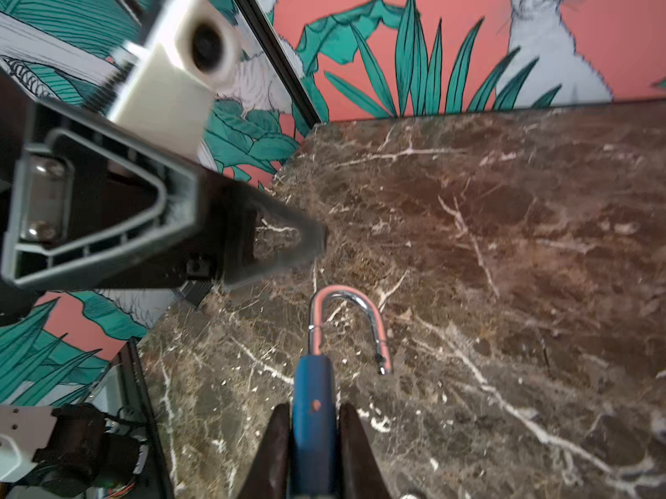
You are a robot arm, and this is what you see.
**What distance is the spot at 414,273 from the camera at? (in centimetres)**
Maybe 37.7 centimetres.

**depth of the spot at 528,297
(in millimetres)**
About 301 millimetres.

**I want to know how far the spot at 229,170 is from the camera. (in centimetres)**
70.9 centimetres, roughly.

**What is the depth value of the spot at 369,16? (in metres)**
Its depth is about 0.522 metres.

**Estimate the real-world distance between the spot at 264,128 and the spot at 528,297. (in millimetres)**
Around 686 millimetres, point to point.

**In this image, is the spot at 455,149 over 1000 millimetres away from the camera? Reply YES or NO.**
NO

